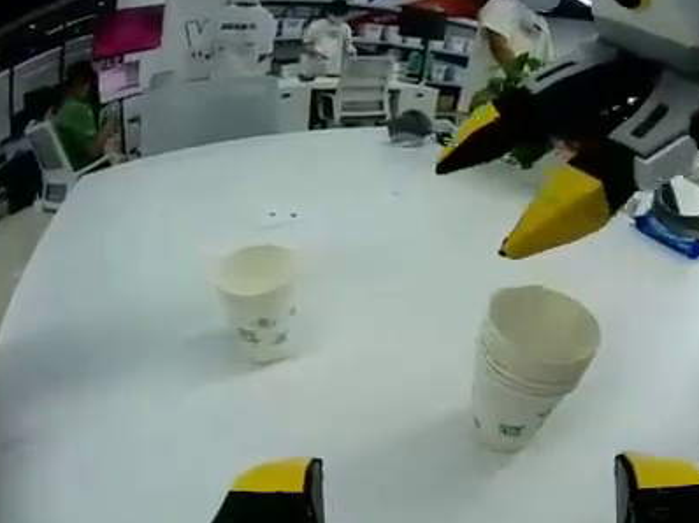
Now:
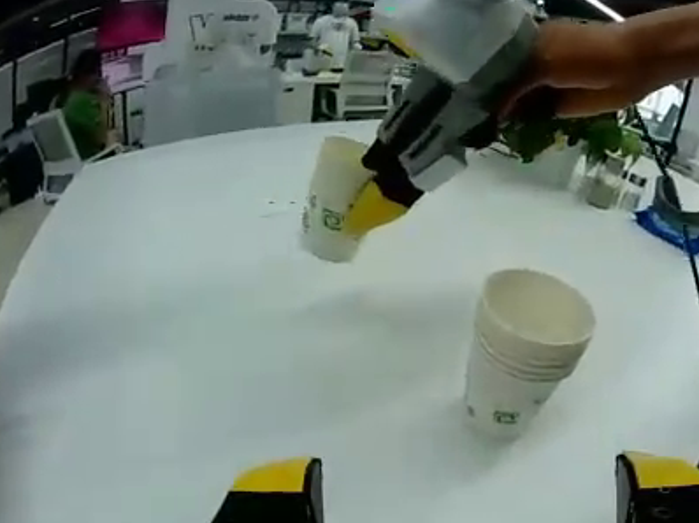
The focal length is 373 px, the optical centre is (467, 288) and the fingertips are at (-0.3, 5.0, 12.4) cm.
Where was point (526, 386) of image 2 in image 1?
[530, 401]
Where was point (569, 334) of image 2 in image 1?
[575, 350]
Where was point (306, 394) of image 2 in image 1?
[310, 406]
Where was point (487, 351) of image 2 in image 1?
[492, 367]
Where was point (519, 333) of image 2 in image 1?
[524, 350]
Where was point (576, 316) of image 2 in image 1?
[582, 332]
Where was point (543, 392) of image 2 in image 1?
[548, 405]
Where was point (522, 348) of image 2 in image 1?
[527, 365]
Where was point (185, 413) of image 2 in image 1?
[187, 426]
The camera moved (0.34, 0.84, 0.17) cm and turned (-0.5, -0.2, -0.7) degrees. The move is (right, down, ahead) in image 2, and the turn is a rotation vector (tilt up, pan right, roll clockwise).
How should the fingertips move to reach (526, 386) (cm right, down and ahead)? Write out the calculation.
Match in image 1: (530, 401)
Lens distortion: too large to triangulate
Depth by eye ≈ 22.1 cm
Right of the camera ≈ 3.6 cm
Down from the camera ≈ 6.1 cm
Offset = (right, down, depth) - fingertips = (3.6, 6.1, 22.1) - (-0.3, 5.0, 12.4) = (3.9, 1.1, 9.7) cm
Would closing now pinch that exact spot? no
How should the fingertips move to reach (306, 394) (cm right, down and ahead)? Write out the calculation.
Match in image 1: (310, 406)
Lens distortion: too large to triangulate
Depth by eye ≈ 26.5 cm
Right of the camera ≈ -12.7 cm
Down from the camera ≈ 8.3 cm
Offset = (right, down, depth) - fingertips = (-12.7, 8.3, 26.5) - (-0.3, 5.0, 12.4) = (-12.4, 3.3, 14.1) cm
Would closing now pinch that exact spot? no
